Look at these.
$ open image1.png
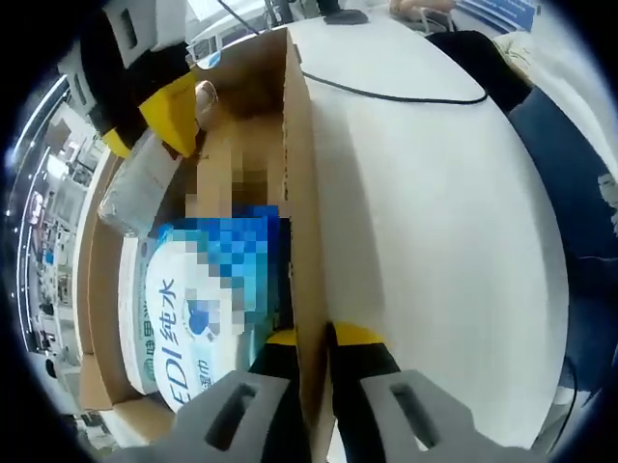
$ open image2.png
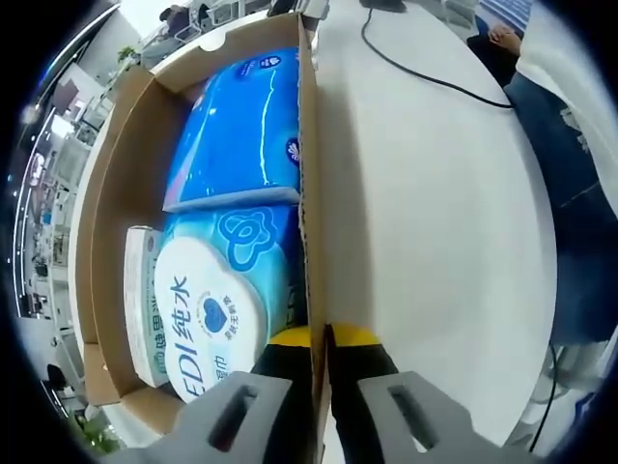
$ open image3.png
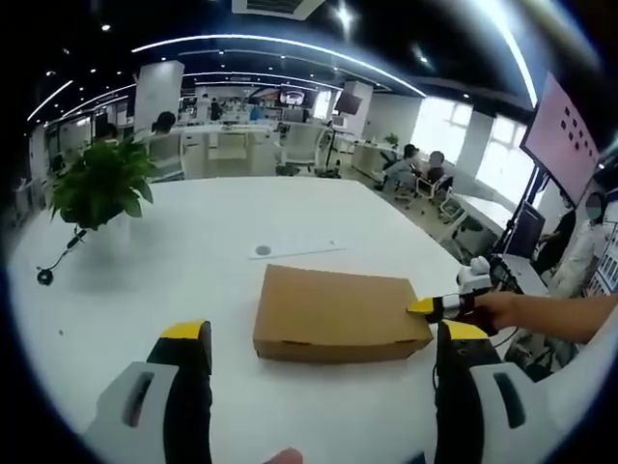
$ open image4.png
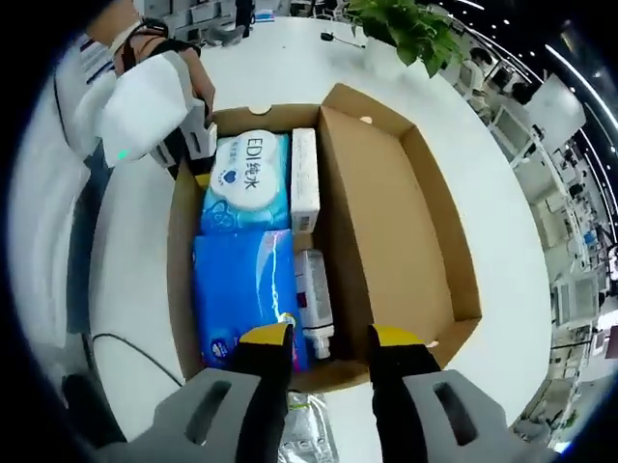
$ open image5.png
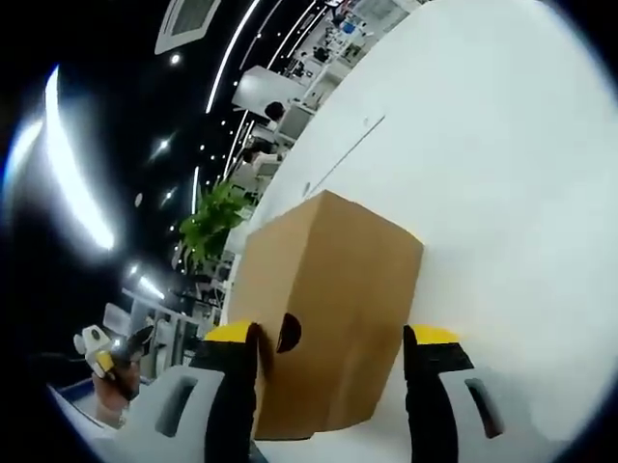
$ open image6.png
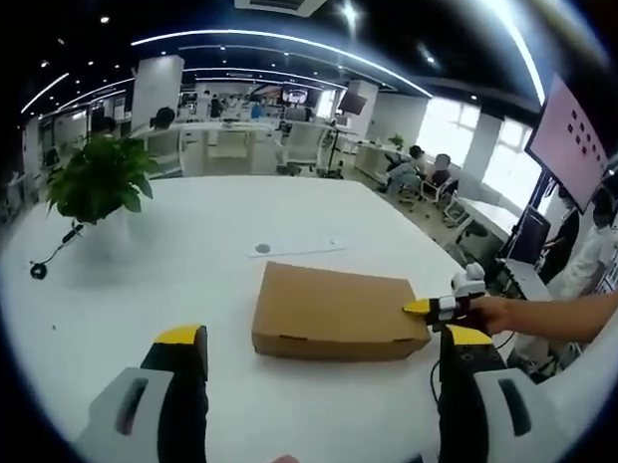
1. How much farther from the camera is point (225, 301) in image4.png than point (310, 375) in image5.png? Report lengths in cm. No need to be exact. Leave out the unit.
6
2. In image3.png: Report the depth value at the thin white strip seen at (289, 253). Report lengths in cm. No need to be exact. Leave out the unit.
56
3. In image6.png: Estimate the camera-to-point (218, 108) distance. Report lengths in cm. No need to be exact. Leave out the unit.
447
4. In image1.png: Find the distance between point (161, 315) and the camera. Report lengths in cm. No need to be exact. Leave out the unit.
8
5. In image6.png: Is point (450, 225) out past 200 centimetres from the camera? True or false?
true
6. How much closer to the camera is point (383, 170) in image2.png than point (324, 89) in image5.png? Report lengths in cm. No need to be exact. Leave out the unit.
242
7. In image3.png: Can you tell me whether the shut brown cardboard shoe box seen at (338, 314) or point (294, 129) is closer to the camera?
shut brown cardboard shoe box seen at (338, 314)
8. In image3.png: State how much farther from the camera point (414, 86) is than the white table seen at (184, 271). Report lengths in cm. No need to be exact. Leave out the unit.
363
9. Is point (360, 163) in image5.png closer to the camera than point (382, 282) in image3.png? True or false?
true
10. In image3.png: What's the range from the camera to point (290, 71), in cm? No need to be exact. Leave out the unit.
471
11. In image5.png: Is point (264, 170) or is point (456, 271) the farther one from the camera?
point (264, 170)
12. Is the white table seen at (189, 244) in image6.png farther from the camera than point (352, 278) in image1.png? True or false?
true
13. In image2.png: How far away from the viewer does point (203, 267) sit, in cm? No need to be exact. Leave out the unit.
9
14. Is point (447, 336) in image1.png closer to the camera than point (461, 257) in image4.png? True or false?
true
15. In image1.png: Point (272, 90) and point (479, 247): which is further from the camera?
point (272, 90)
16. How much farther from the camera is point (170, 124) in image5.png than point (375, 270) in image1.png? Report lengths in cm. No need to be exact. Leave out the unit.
262
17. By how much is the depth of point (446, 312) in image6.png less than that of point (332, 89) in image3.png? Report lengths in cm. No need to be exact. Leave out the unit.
515
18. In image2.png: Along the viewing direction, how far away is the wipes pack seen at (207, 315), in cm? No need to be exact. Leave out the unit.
8
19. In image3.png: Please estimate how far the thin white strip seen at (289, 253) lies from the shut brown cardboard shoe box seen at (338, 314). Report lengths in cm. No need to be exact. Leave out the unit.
28
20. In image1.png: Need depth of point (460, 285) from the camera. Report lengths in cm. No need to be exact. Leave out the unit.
11
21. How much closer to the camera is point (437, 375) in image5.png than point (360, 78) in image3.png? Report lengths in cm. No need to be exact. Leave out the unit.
472
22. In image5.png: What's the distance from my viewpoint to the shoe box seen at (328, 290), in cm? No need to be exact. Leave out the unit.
10
